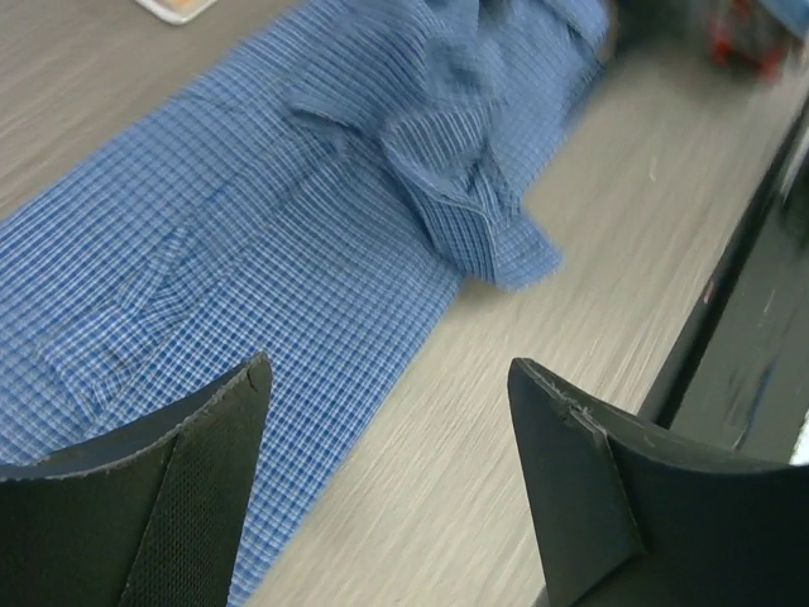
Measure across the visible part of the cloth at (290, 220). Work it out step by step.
Actual size ≈ 24.8 cm
Opposite edges: (165, 104), (421, 342)
Size in the image = √((421 - 165)² + (342 - 104)²) = 350 px
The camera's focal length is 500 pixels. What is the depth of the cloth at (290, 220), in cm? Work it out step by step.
Distance = focal length · actual size / size in the image = 500 · 24.8 / 350 = 35.4 cm
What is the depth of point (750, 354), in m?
0.426
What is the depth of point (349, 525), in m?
0.320
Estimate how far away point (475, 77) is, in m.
0.416
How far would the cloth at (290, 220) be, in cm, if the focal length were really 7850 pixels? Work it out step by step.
Distance = focal length · actual size / size in the image = 7850 · 24.8 / 350 = 556.2 cm
